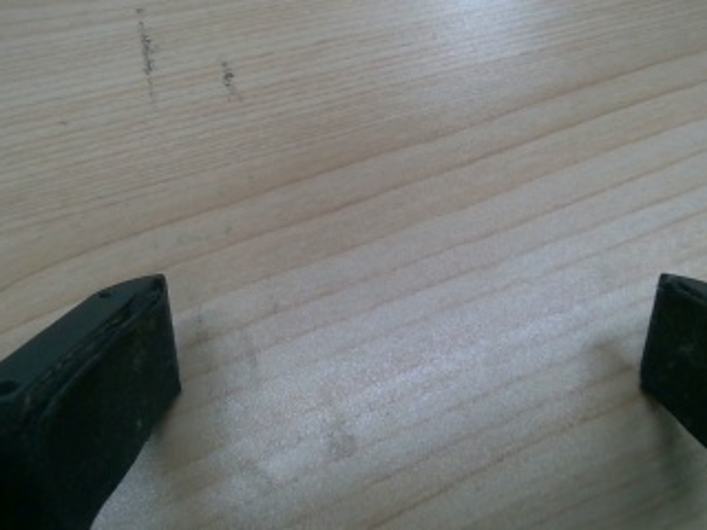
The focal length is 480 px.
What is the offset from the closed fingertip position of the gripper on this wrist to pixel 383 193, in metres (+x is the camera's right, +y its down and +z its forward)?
(-0.003, -0.025, 0.003)

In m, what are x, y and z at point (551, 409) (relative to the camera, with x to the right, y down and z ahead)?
(0.039, 0.028, 0.093)

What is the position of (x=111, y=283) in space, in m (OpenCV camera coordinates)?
(-0.054, 0.004, 0.107)

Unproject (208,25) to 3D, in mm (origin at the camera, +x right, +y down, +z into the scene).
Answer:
(-44, -72, 144)

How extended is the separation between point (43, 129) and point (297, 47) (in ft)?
0.238

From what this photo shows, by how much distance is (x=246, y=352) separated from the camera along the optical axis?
10.0cm

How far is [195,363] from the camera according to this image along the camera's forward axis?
0.324ft

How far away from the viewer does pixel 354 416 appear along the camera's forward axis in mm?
94

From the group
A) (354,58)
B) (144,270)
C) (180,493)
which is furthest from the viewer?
(354,58)

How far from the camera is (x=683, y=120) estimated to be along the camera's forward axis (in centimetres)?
12.5

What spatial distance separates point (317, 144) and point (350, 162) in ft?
0.034

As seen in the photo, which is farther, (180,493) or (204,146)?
(204,146)

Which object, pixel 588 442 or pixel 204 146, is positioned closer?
pixel 588 442

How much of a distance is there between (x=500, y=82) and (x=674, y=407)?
0.303 ft

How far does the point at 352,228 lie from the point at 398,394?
3.9cm

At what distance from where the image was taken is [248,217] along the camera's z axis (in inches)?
4.50

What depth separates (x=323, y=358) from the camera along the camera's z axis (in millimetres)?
99

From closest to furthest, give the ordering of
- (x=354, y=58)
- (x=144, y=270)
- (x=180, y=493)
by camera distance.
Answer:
1. (x=180, y=493)
2. (x=144, y=270)
3. (x=354, y=58)

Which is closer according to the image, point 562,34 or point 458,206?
point 458,206

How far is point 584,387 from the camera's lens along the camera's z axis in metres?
0.095

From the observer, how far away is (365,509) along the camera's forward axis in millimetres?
86

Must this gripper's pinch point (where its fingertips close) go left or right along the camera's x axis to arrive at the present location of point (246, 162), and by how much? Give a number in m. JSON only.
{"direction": "left", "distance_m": 0.038}

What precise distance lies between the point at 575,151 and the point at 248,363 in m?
0.095

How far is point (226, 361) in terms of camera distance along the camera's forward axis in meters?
0.099

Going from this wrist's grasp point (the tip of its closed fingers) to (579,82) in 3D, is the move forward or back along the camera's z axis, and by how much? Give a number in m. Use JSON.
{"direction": "forward", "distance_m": 0.018}

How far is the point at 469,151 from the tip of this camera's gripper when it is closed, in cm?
4.2

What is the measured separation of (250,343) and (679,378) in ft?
0.257
